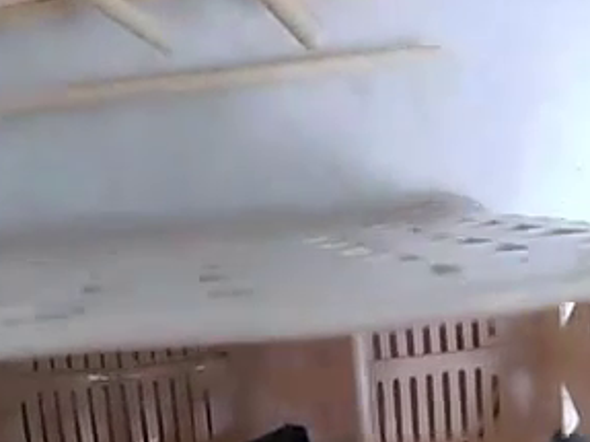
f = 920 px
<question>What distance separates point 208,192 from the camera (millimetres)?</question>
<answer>around 224 mm</answer>
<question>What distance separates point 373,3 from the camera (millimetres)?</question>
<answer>around 222 mm</answer>
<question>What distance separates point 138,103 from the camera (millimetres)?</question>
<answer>around 220 mm</answer>
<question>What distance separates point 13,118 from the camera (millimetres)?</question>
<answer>around 217 mm</answer>
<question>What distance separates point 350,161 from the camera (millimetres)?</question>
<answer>around 227 mm</answer>
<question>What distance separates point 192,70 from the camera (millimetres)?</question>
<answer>around 220 mm</answer>
